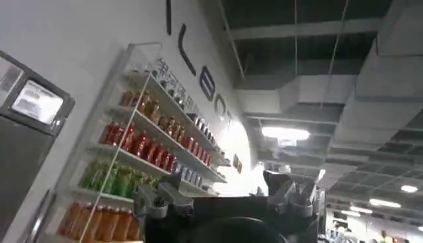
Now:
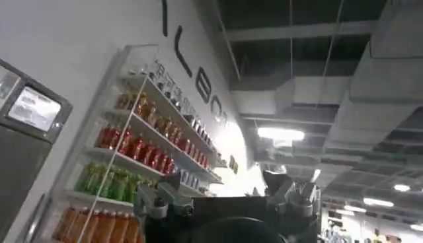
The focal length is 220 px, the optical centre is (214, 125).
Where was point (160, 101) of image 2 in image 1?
[164, 99]
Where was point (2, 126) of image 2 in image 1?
[6, 118]
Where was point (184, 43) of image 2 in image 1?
[188, 42]
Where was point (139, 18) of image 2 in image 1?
[143, 16]
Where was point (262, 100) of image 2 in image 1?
[266, 99]
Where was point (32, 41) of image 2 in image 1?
[37, 39]
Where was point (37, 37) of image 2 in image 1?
[42, 35]
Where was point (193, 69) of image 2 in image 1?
[197, 67]
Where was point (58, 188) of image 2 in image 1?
[63, 184]
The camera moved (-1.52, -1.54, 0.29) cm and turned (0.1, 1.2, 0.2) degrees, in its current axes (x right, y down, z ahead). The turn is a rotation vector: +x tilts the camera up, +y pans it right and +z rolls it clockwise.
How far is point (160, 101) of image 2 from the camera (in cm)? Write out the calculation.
Same point in image 1: (164, 99)
Lens distortion: small
Without the rotation = (164, 99) rotated by (-0.1, -1.2, -0.2) degrees = (159, 99)
Shift in y = 99 - 101 = -2 px, too small to triangulate
Depth by eye ≈ 206.2 cm
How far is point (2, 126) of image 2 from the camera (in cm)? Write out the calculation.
Same point in image 1: (6, 118)
Lens distortion: small
Without the rotation = (6, 118) rotated by (-0.1, -1.2, -0.2) degrees = (-3, 119)
Shift in y = 119 - 126 = -7 px, too small to triangulate
Depth by eye ≈ 50.9 cm
